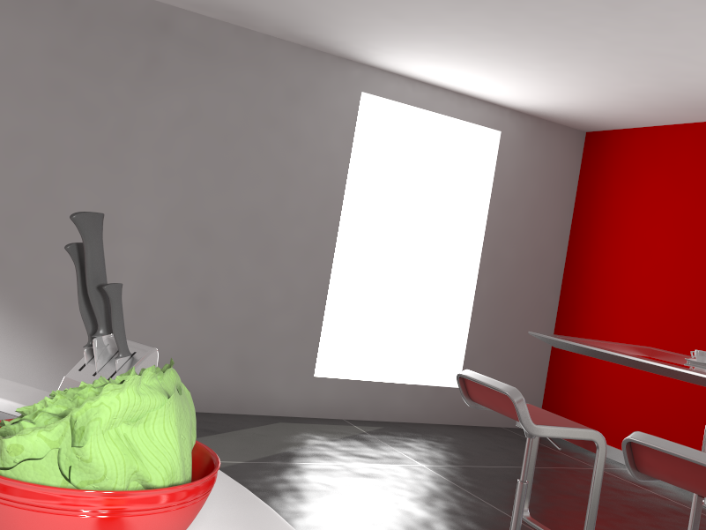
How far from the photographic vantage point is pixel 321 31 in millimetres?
5005

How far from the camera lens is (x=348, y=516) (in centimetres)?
370

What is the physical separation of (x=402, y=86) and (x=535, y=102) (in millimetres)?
1044

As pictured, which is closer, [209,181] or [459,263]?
[209,181]

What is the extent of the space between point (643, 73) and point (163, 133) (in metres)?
3.04

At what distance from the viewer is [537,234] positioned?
21.5ft

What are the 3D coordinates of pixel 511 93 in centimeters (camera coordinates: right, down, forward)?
(118, -128, 576)

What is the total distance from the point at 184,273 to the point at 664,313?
346 centimetres

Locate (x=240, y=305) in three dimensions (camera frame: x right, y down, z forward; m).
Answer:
(-0.77, 0.28, 5.40)

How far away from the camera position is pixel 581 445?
2.90 m

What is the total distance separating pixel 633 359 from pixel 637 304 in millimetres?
3147

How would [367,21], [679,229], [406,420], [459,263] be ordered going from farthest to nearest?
[459,263], [406,420], [679,229], [367,21]

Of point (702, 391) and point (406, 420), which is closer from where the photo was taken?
point (702, 391)

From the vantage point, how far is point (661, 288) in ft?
18.9

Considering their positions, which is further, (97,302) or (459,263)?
(459,263)

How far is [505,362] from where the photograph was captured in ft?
21.3

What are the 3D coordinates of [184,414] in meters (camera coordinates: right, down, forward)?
(-0.15, 0.14, 0.72)

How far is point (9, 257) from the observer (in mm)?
4714

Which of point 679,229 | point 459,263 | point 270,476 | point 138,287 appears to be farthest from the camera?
point 459,263

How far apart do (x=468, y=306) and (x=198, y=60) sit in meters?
2.85

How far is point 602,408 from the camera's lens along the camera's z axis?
20.1 feet

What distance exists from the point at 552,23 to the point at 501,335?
9.91ft

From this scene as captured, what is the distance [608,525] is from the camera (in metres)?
4.22
